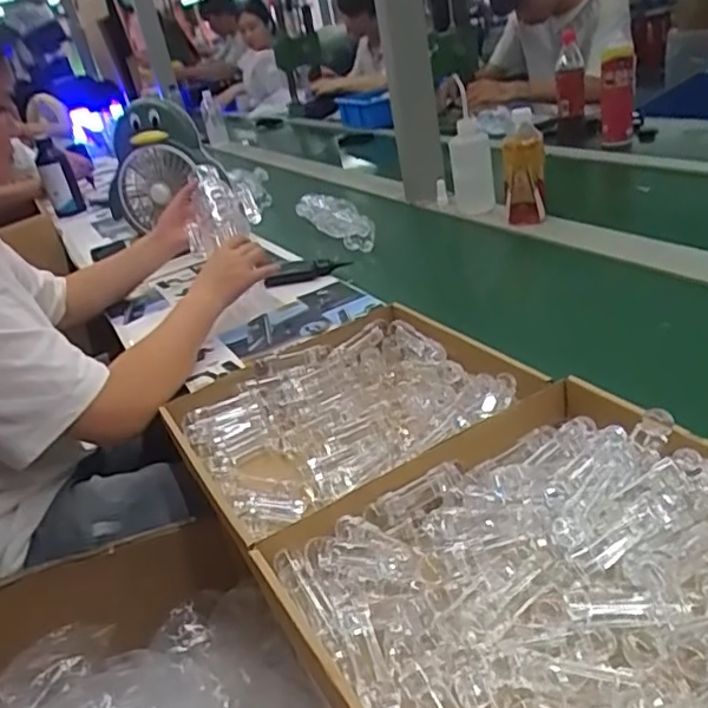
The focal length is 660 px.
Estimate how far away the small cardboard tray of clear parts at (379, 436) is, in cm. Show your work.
Endpoints: (229, 530), (528, 367)
Actual span ≈ 34.4 cm
Apparent span = sqrt((528 - 229)^2 + (530 - 367)^2) = 341 px
Depth = focal length * actual span / apparent span = 660 * 34.4 / 341 = 66.6 cm
